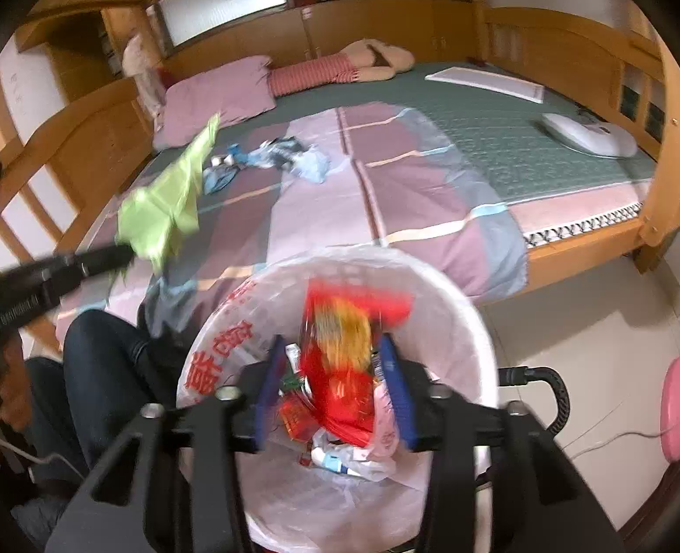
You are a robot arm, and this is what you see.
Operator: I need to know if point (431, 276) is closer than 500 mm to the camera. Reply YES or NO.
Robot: YES
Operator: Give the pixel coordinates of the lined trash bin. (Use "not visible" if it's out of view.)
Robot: (462, 322)
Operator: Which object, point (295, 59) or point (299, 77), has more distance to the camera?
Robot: Point (295, 59)
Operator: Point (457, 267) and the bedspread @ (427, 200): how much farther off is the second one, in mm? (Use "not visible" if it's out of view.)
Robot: About 52 mm
